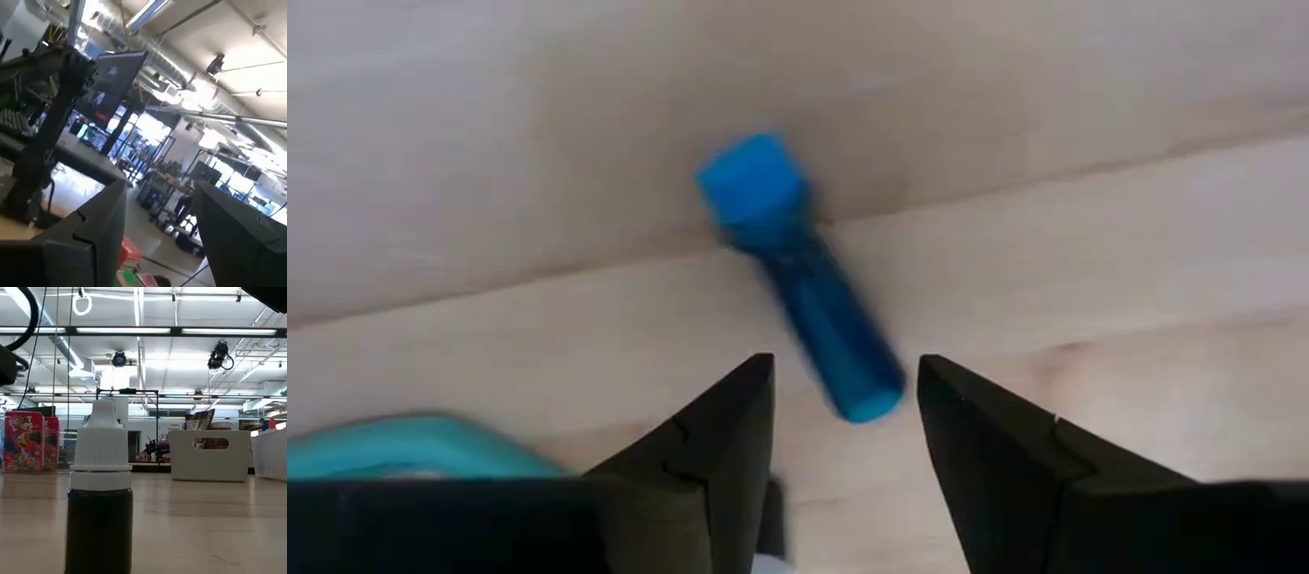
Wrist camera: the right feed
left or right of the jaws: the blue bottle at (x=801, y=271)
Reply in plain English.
Left, judging by the image.
